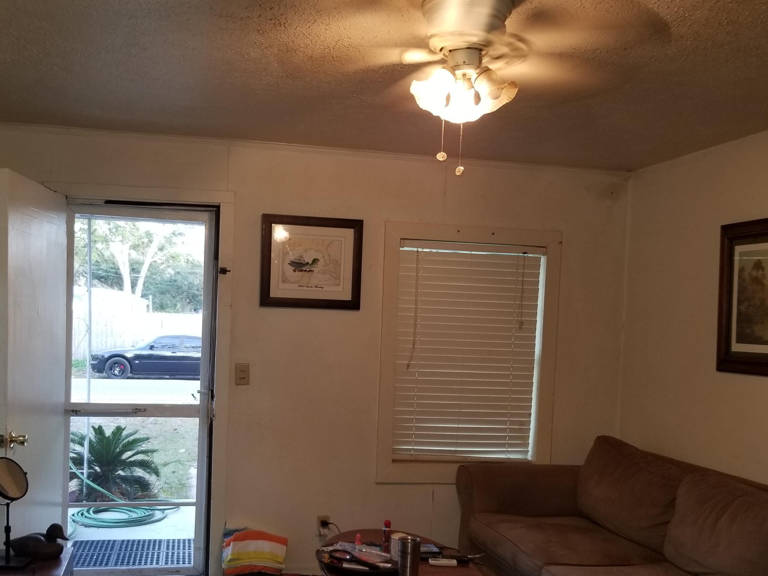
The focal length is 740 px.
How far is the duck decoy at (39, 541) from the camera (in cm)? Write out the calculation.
Opposite edges: (15, 555), (66, 536)
Real size ≈ 20.1 cm
Size in pixels = √((66 − 15)² + (555 − 536)²) = 54 px
Distance from the camera = focal length × real size ÷ size in pixels = 740 × 20.1 ÷ 54 = 275.4 cm
